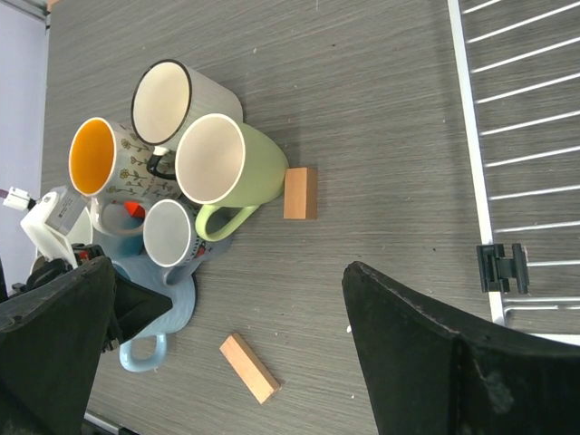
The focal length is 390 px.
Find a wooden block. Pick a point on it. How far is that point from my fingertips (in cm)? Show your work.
Where the fingertips would meet: pixel (227, 270), depth ≈ 14.9 cm
Wooden block: pixel (241, 357), depth ≈ 42.3 cm
Ahead = object depth − fingertip depth = 42.3 − 14.9 = 27.4 cm
Right of the fingertips ≈ 1.0 cm
Down from the fingertips ≈ 12.8 cm
Distance = √(ahead² + right² + down²) = √(27.4² + 1.0² + 12.8²) = 30.3 cm
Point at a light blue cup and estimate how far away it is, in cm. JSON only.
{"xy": [137, 267], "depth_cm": 43.2}
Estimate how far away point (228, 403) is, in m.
0.446
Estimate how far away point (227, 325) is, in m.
0.453
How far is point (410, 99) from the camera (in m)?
0.347
